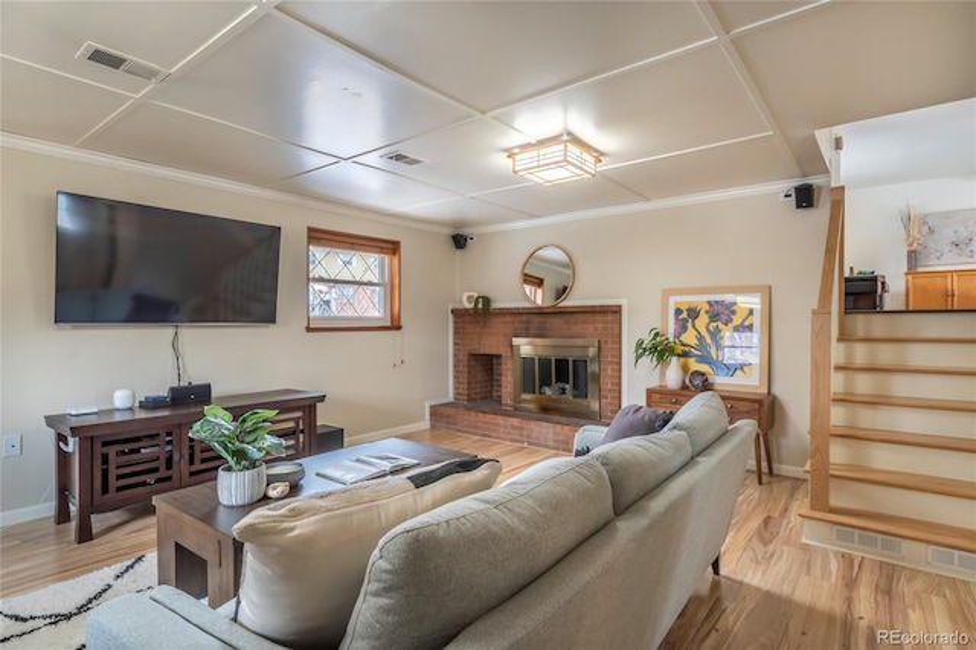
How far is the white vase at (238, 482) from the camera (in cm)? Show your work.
Opposite edges: (216, 485), (266, 485)
Actual size ≈ 19.8 cm
Apparent size = 266 - 216 = 50 px
Focal length ≈ 500 px
Distance from the camera = focal length * actual size / apparent size = 500 * 19.8 / 50 = 198.0 cm
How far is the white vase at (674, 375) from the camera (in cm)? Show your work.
Opposite edges: (674, 357), (674, 390)
Actual size ≈ 27.5 cm
Apparent size = 390 - 357 = 33 px
Distance from the camera = focal length * actual size / apparent size = 500 * 27.5 / 33 = 416.7 cm
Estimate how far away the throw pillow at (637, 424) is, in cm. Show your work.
Opposite edges: (607, 428), (673, 413)
Actual size ≈ 33.0 cm
Apparent size = sqrt((673 - 607)^2 + (428 - 413)^2) = 68 px
Distance from the camera = focal length * actual size / apparent size = 500 * 33.0 / 68 = 242.6 cm
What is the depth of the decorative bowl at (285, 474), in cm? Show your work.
Opposite edges: (266, 474), (305, 474)
Actual size ≈ 17.3 cm
Apparent size = 305 - 266 = 39 px
Distance from the camera = focal length * actual size / apparent size = 500 * 17.3 / 39 = 221.8 cm
